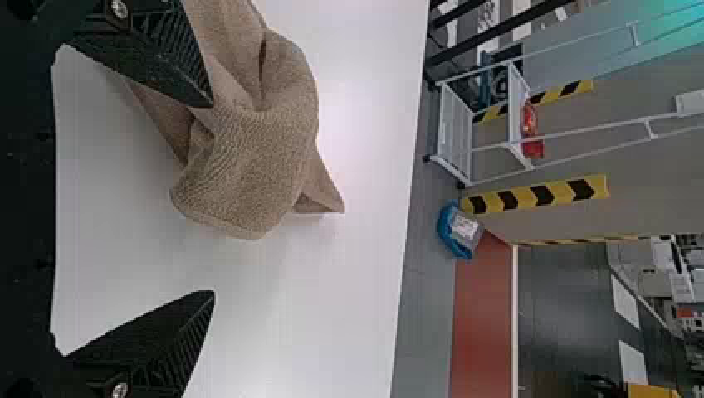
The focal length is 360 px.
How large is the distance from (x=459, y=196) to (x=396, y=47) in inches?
74.13

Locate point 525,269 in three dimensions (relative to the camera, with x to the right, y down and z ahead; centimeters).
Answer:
(139.7, 60.0, 298.3)

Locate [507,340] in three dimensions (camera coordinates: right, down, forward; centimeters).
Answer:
(105.3, 100.9, 251.9)

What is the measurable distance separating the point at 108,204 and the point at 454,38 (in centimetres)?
280.2

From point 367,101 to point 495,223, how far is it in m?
2.141

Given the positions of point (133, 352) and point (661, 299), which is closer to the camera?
point (133, 352)

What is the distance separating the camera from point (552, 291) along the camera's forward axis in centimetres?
337.5

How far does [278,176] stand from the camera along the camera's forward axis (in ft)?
0.907

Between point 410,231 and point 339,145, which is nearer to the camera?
point 339,145

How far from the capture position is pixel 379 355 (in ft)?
1.401

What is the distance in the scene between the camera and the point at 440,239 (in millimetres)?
2099

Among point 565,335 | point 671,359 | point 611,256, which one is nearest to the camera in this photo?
point 565,335

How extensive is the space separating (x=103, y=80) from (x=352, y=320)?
0.324 meters

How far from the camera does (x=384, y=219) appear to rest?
473mm

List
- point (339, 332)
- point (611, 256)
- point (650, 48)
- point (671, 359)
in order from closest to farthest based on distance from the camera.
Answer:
point (339, 332) → point (650, 48) → point (611, 256) → point (671, 359)

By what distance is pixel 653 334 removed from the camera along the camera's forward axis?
7.359 metres

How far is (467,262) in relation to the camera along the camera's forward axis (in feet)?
7.470

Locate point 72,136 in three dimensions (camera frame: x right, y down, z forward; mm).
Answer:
(-199, -42, 249)

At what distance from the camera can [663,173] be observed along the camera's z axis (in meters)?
1.636

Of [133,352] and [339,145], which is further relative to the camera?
[339,145]

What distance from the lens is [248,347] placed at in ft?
1.032

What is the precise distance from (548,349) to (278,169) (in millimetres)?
3544

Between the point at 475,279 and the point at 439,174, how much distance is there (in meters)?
0.733
